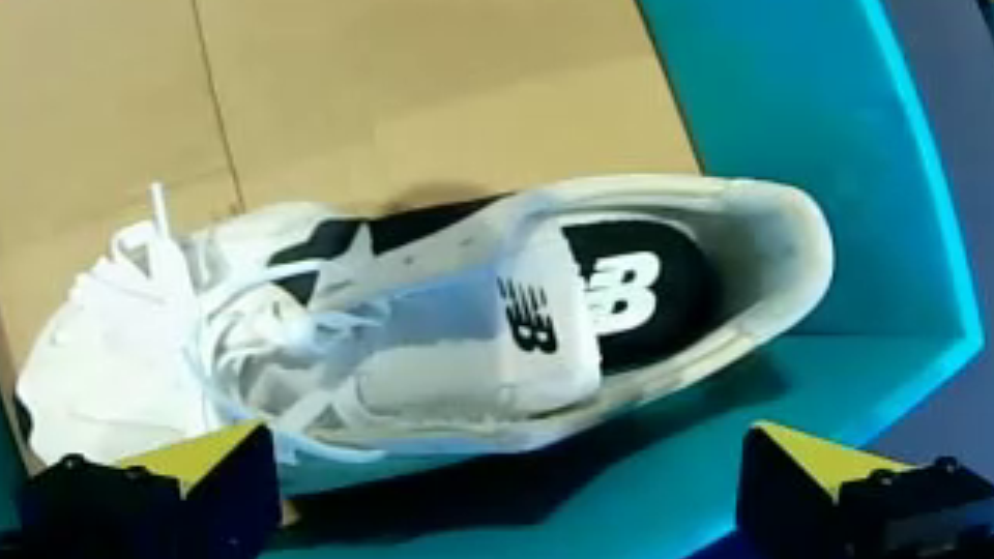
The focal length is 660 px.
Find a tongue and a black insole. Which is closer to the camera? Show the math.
Tongue: pixel (492, 340), depth ≈ 17.9 cm
Black insole: pixel (650, 284), depth ≈ 25.1 cm
Depths: 17.9 < 25.1
Closer: tongue
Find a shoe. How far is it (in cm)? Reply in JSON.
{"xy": [417, 340], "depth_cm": 18.0}
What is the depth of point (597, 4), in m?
0.32
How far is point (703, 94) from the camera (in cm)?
29.7
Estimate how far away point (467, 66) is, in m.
0.30
